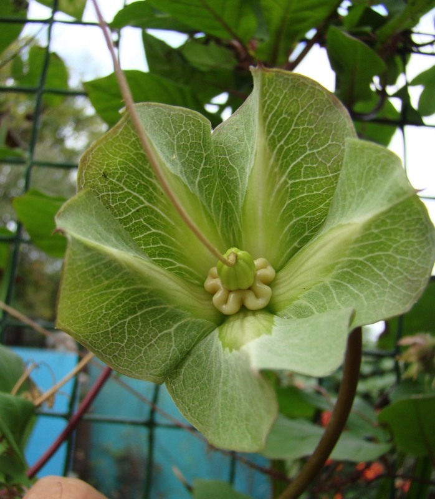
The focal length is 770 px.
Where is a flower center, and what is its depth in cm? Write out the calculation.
Pixel: (240, 282)
Edge pixels: (208, 292), (274, 271)
Size in pixels = sqrt((274 - 208)**2 + (292 - 271)**2) = 69 px
Real size ~ 1.2 cm
Distance = focal length * real size / size in pixels = 770 * 1.2 / 69 = 13.4 cm
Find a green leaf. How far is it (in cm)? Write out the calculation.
Pixel: (308, 440)
Edge pixels: (268, 437), (387, 451)
Size in pixels = sqrt((387 - 268)**2 + (451 - 437)**2) = 120 px
Real size ~ 2.8 cm
Distance = focal length * real size / size in pixels = 770 * 2.8 / 120 = 18.0 cm
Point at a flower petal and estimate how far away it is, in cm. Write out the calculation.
Pixel: (289, 161)
Edge pixels: (278, 270), (296, 75)
Size in pixels = sqrt((296 - 278)**2 + (270 - 75)**2) = 196 px
Real size ~ 3.1 cm
Distance = focal length * real size / size in pixels = 770 * 3.1 / 196 = 12.2 cm
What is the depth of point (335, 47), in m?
0.167
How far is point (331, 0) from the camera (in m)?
0.166
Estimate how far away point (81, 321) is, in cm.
11.5
